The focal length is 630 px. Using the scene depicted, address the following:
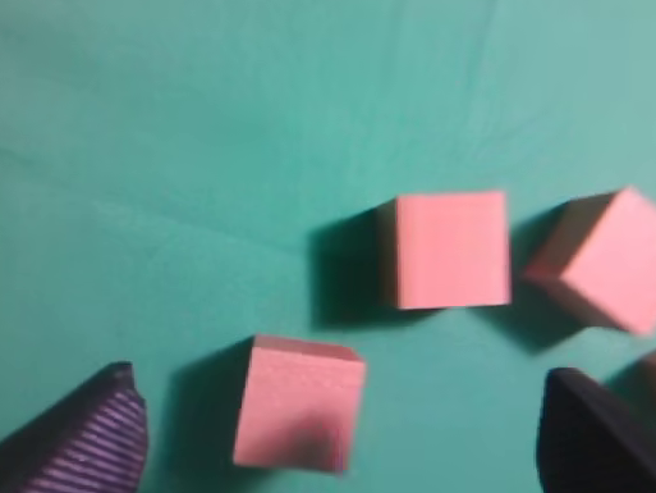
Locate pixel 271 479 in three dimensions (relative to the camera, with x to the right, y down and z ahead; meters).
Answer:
(-0.017, 0.070, 0.193)

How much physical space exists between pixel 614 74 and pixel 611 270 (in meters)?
0.069

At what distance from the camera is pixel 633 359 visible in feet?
0.664

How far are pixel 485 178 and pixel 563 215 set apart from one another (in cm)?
2.8

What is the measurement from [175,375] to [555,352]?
11.8 centimetres

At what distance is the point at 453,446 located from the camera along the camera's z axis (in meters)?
0.198

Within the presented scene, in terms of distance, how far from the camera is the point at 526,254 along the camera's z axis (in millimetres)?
199

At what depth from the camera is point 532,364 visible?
20.0cm

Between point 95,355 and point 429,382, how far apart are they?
10.0cm

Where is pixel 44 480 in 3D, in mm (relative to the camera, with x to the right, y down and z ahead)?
(-37, 30, 85)

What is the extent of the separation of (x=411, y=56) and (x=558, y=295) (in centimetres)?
8.6

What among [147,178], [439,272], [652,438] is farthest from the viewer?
[147,178]

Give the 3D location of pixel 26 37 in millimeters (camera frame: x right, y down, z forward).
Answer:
(-87, -60, 183)

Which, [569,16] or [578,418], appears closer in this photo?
[578,418]

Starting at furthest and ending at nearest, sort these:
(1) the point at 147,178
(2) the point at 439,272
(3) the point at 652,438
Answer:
(1) the point at 147,178 → (2) the point at 439,272 → (3) the point at 652,438

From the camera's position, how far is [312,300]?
7.57 inches

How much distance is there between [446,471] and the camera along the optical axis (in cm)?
19.8

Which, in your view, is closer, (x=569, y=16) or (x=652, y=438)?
(x=652, y=438)

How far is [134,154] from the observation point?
0.187 m

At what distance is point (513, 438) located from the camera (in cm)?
20.0

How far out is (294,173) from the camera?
7.52 inches

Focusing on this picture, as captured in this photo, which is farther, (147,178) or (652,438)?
(147,178)

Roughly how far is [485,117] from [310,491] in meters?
0.127
